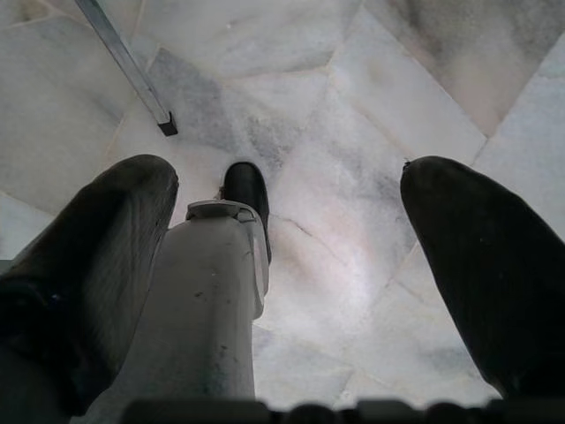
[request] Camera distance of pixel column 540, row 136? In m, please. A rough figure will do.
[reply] From the viewpoint of this photo, pixel column 540, row 136 is 0.63 m away.
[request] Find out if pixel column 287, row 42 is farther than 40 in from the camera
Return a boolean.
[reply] False
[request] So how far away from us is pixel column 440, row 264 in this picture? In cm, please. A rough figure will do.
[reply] The camera is separated from pixel column 440, row 264 by 8 cm.
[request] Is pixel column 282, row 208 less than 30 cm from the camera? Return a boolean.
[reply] False
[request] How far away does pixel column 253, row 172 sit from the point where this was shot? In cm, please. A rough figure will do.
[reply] The z-distance from the camera to pixel column 253, row 172 is 61 cm.
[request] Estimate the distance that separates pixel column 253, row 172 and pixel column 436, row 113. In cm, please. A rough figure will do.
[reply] A string stretched from pixel column 253, row 172 to pixel column 436, row 113 would measure 33 cm.
